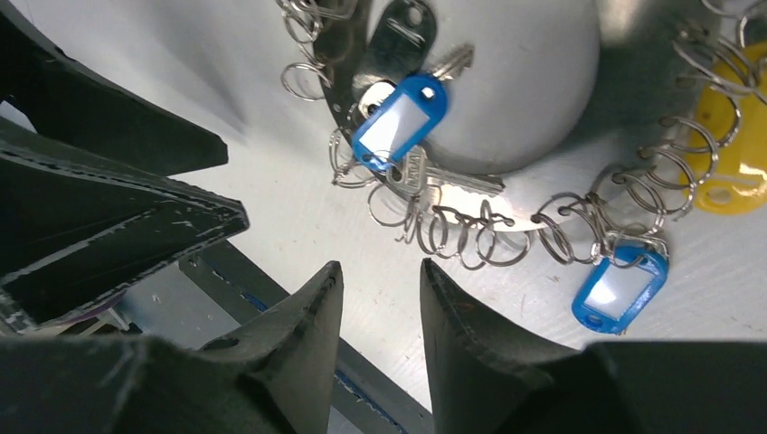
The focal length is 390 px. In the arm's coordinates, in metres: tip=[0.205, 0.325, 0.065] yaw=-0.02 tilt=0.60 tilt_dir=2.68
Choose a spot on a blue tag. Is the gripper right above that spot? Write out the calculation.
Blue tag: at (408, 115)
Going straight down, the gripper lands at: (434, 208)
Offset right in the image ≈ -0.011 m
Offset up in the image ≈ 0.045 m
Image right, in the arm's axes = (cos(yaw), sin(yaw)) = (cos(-0.02), sin(-0.02)) = (1.000, -0.020)
Image up, in the arm's axes = (-sin(yaw), cos(yaw)) = (0.020, 1.000)
Move = offset right * image right + offset up * image up = -0.011 * (1.000, -0.020) + 0.045 * (0.020, 1.000) = (-0.010, 0.045) m
Target = tip + move = (0.205, 0.325) + (-0.010, 0.045) = (0.195, 0.370) m
Distance to move = sqrt((-0.010)^2 + 0.045^2) = 0.046 m
Lined up (within 0.02 m)? 0.046 >= 0.02, so no
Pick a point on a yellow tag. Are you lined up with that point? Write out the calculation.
Yellow tag: at (733, 192)
Going straight down, the gripper lands at: (434, 208)
Offset right in the image ≈ 0.095 m
Offset up in the image ≈ 0.042 m
Image right, in the arm's axes = (cos(yaw), sin(yaw)) = (cos(-0.02), sin(-0.02)) = (1.000, -0.020)
Image up, in the arm's axes = (-sin(yaw), cos(yaw)) = (0.020, 1.000)
Move = offset right * image right + offset up * image up = 0.095 * (1.000, -0.020) + 0.042 * (0.020, 1.000) = (0.096, 0.040) m
Target = tip + move = (0.205, 0.325) + (0.096, 0.040) = (0.301, 0.365) m
Distance to move = sqrt(0.096^2 + 0.040^2) = 0.104 m
Lined up (within 0.02 m)? 0.104 >= 0.02, so no
